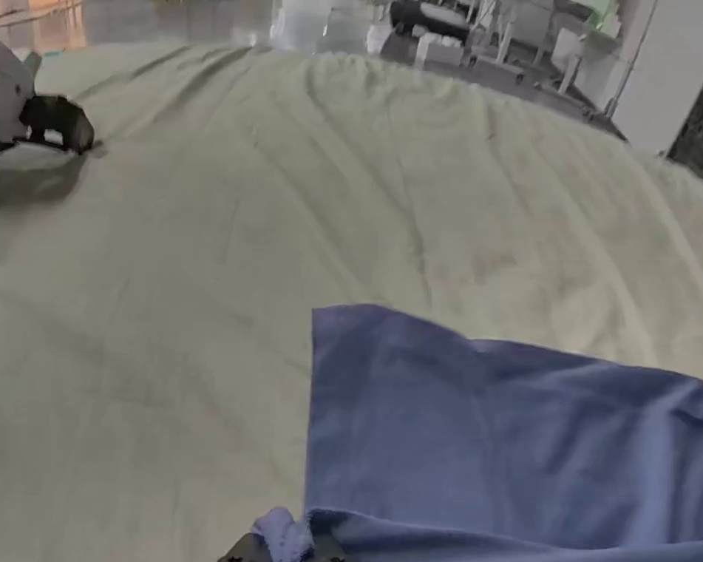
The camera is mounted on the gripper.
Query: Please compute the straight-line distance between pixel (355, 57) and pixel (129, 391).
1: 0.721 metres
2: 1.074 metres
Result: 1
Query: Which has the larger depth value, pixel (355, 57) or pixel (426, 271)?
1: pixel (355, 57)
2: pixel (426, 271)
Result: 1
Query: Is pixel (483, 201) at less than 0.7 metres from the camera?
1: Yes
2: No
Result: 1
Query: Find the distance between pixel (31, 197) and pixel (426, 271).
1: 0.327 metres
2: 0.550 metres
Result: 1
Query: Between pixel (31, 197) and pixel (417, 5), which is at greater depth?
1: pixel (31, 197)
2: pixel (417, 5)
Result: 2
Query: Pixel (129, 391) and pixel (412, 546): which one is nearer to the camera?
1: pixel (129, 391)
2: pixel (412, 546)
Result: 2
Query: How far is pixel (483, 201) to pixel (417, 5)?
1: 8.106 metres
2: 17.471 metres
3: 3.760 metres
4: 1.745 metres
Result: 3
